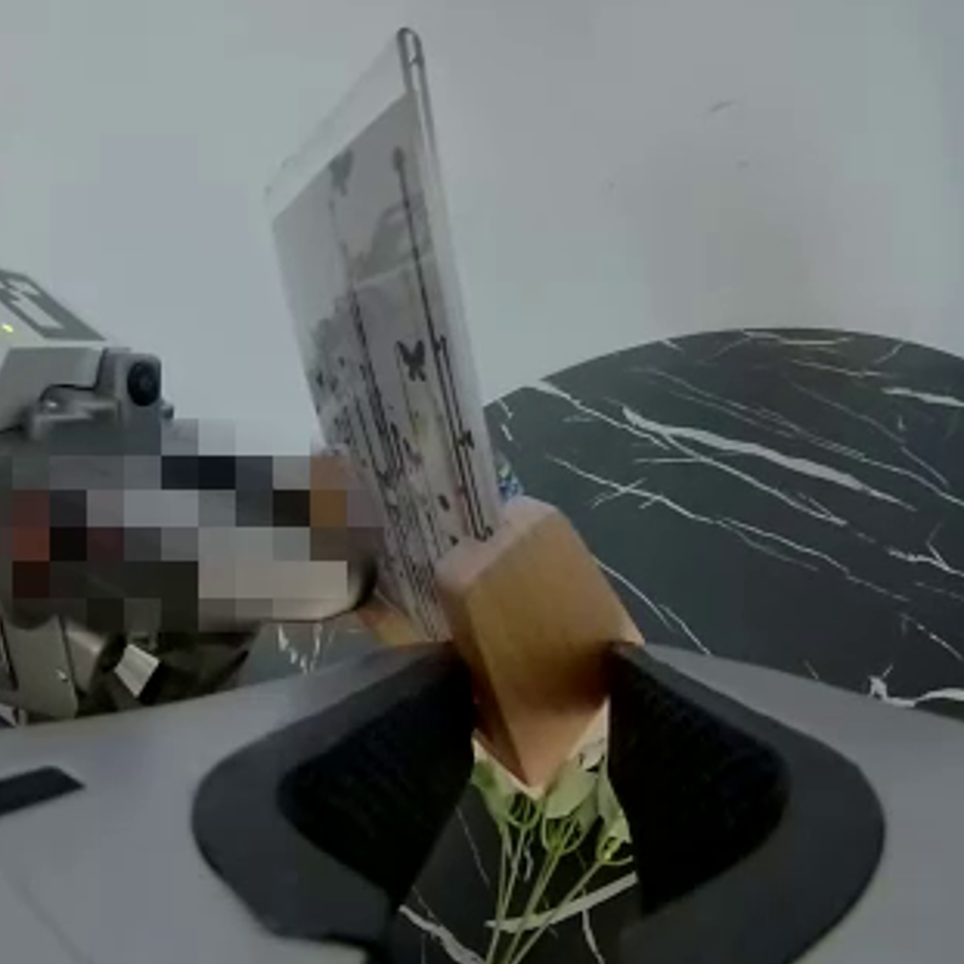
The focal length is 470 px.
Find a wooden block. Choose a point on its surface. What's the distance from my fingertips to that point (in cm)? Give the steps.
Where the fingertips would meet: at (517, 644), depth: about 10.7 cm
Wooden block: at (534, 615), depth: about 9.8 cm
Ahead = object depth - fingertip depth = 9.8 - 10.7 = -0.9 cm
Right of the fingertips: about 0.4 cm
Down from the fingertips: about -1.1 cm
Total distance = sqrt(ahead^2 + right^2 + down^2) = sqrt((-0.9)^2 + 0.4^2 + (-1.1)^2) = 1.5 cm
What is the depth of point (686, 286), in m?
0.61
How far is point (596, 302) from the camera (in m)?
0.64
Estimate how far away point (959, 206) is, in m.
0.45
